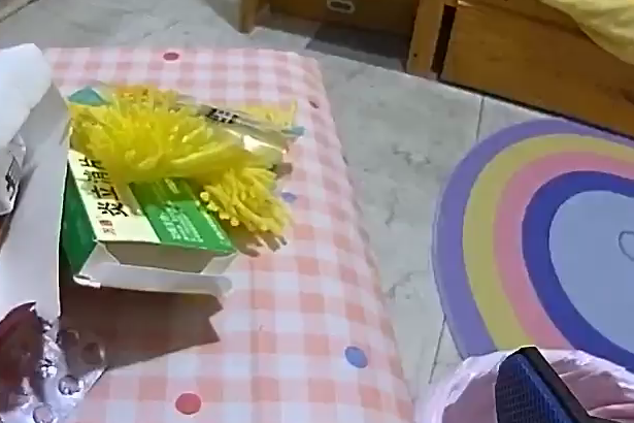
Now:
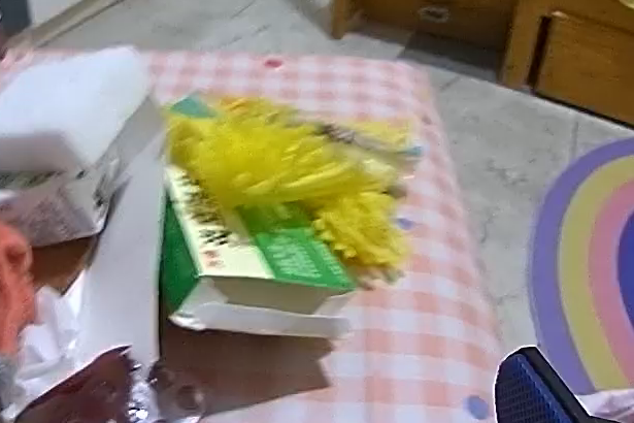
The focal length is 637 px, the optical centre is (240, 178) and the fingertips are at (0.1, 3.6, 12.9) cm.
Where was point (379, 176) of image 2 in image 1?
[260, 153]
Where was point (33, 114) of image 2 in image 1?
out of view
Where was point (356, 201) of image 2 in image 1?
[239, 176]
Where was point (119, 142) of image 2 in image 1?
[25, 130]
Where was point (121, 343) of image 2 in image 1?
[27, 300]
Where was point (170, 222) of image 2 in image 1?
[71, 197]
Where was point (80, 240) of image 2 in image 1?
out of view
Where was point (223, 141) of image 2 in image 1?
[114, 124]
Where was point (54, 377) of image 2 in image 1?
out of view
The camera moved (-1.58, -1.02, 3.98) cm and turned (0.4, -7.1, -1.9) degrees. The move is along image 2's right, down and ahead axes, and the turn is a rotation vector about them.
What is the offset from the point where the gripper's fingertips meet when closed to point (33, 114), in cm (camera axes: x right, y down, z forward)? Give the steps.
Same point in image 1: out of view, so can't triangulate
Estimated depth ≈ 31.5 cm
Right of the camera ≈ -10.7 cm
Down from the camera ≈ -3.3 cm
Offset = (right, down, depth) - fingertips = (-10.7, -3.3, 31.5) - (0.1, 3.6, 12.9) = (-10.8, -6.9, 18.6) cm
If I closed now, would that point be between the fingertips? no
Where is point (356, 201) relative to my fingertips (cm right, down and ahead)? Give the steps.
Same point in image 1: (239, 176)
Lens distortion: small
Corrected for the turn = (239, 176) rotated by (-0.4, 7.1, 1.9) degrees = (318, 182)
Parallax in x = 318 - 356 = -38 px
Pixels from centre = 318 - 240 = 78 px
Depth = (focal length × move right - pixels from centre × move ahead) / parallax = (637 × (-1.58) - 78 × 3.98) / (-38) = (-1006.46 - 310.44) / (-38) = -1316.9 / (-38) = 34.7 cm
Right of the camera = (x - centre x) × depth / focal length = (356 - 240) × 34.7 / 637 = 6.3 cm
Down from the camera = (y - centre y) × depth / focal length = (201 - 178) × 34.7 / 637 = 1.3 cm
Offset = (right, down, depth) - fingertips = (6.3, 1.3, 34.7) - (0.1, 3.6, 12.9) = (6.2, -2.3, 21.8) cm
If I closed now, would that point be between the fingertips? no
